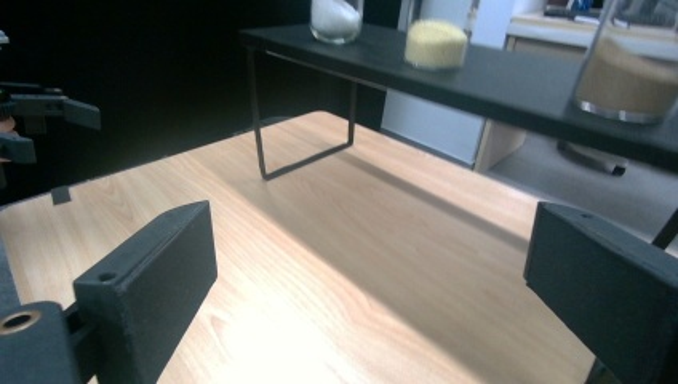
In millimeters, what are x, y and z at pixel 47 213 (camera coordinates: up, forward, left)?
(-30, 499, 421)

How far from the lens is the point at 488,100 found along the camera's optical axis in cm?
25.6

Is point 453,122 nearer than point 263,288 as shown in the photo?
No

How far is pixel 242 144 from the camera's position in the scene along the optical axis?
0.71 metres

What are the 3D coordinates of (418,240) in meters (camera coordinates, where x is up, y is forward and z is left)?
(-0.064, 0.465, -0.106)

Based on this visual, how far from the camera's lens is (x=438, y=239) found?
1.536 feet

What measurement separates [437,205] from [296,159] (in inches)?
10.88

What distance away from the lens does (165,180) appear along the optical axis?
0.59 metres

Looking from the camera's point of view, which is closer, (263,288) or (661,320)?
(661,320)

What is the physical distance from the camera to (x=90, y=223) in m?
0.48

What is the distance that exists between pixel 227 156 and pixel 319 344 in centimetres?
44.1

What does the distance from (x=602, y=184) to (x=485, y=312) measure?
189.8 centimetres

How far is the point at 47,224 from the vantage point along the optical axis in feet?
1.57

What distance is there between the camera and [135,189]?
559 mm

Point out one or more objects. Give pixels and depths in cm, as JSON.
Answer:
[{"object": "brown jar", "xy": [632, 76], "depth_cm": 22.2}, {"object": "white jar", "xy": [336, 18], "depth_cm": 39.1}, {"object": "yellow jar", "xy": [435, 42], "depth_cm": 30.4}]

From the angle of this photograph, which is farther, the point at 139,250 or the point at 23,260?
the point at 23,260

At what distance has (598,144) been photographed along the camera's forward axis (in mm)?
216

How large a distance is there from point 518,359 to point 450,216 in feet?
0.74
